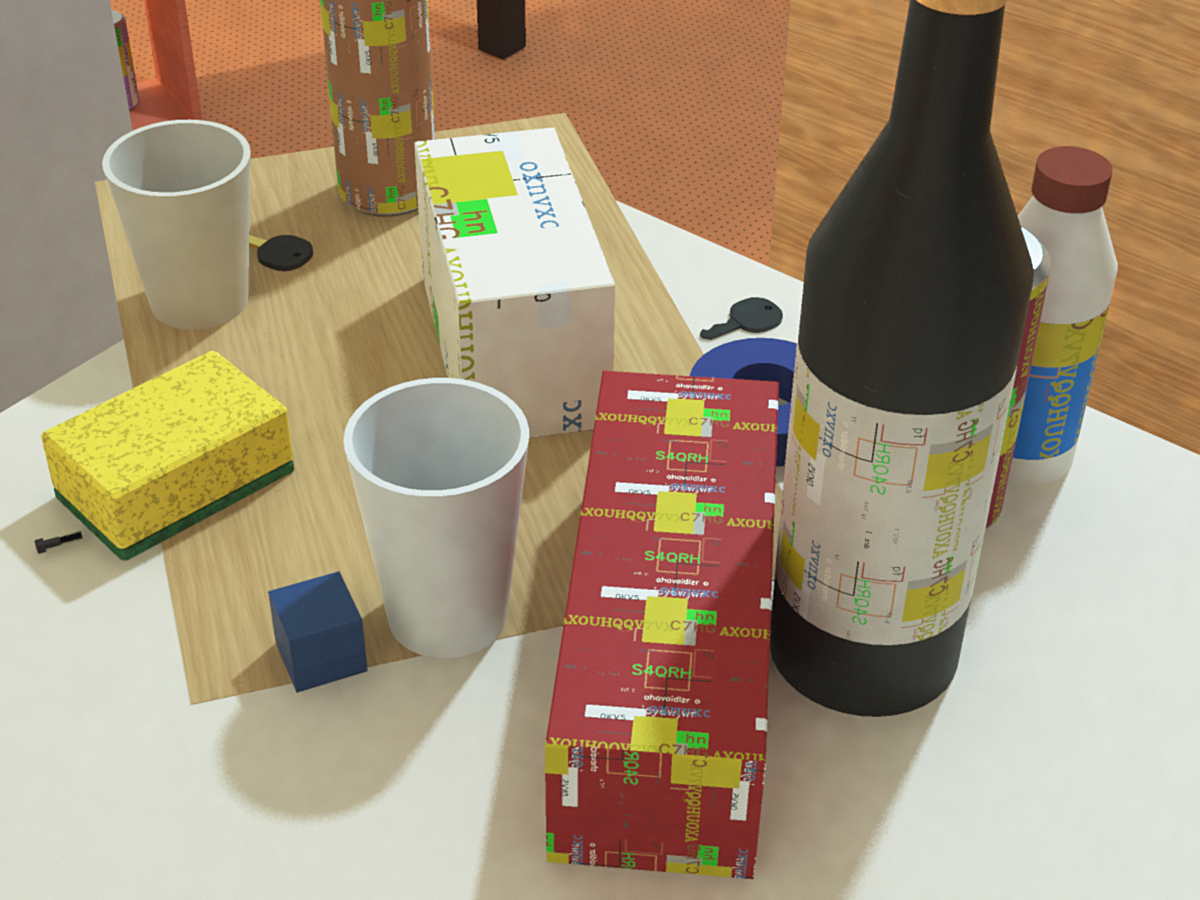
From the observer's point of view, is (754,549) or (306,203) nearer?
(754,549)

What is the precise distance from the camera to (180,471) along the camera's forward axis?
76.9cm

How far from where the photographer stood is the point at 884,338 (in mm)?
600

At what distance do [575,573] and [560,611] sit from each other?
7.7 cm

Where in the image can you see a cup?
(444, 532)

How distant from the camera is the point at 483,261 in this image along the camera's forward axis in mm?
804

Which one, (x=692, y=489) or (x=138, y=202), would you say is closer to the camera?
(x=692, y=489)

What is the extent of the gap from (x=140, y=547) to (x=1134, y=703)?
40.8 centimetres

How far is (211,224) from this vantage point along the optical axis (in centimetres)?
85.7

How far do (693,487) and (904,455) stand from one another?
11.2cm

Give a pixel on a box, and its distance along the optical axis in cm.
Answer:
(516, 274), 79.7 cm

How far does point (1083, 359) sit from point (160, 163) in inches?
17.44

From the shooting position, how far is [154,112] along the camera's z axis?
8.457 feet

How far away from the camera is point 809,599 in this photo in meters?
0.69

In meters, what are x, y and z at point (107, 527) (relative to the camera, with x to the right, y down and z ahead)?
(-0.204, 0.032, 0.767)

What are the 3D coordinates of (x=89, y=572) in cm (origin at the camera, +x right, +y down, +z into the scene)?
(-21.2, 5.1, 77.0)

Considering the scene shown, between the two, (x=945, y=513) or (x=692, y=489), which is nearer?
(x=945, y=513)

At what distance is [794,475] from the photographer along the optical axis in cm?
66.9

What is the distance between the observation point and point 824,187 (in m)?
1.37
